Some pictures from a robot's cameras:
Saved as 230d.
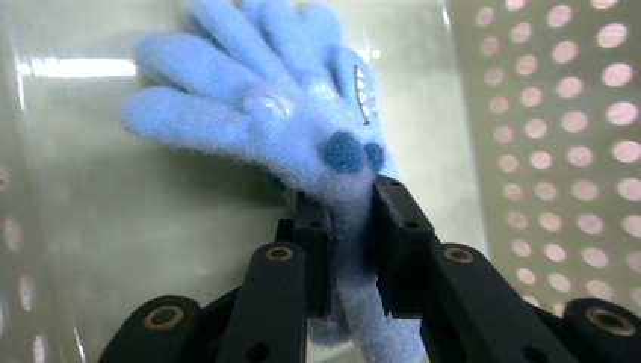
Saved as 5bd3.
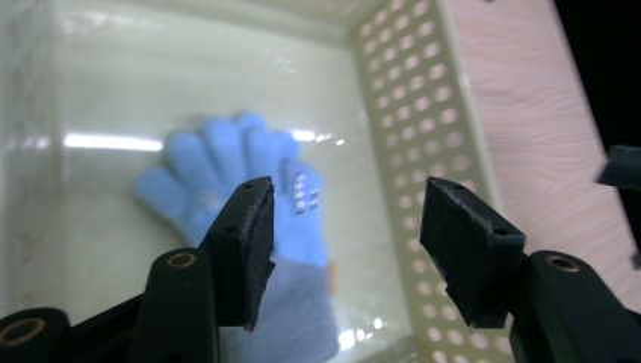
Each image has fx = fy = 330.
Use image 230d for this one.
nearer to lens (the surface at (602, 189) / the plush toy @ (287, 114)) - the plush toy @ (287, 114)
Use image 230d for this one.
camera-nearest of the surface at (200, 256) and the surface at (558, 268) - the surface at (200, 256)
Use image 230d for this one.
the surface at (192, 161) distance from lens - 122 mm
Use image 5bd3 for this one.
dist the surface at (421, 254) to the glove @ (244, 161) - 133 mm
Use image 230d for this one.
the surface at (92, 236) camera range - 108 mm
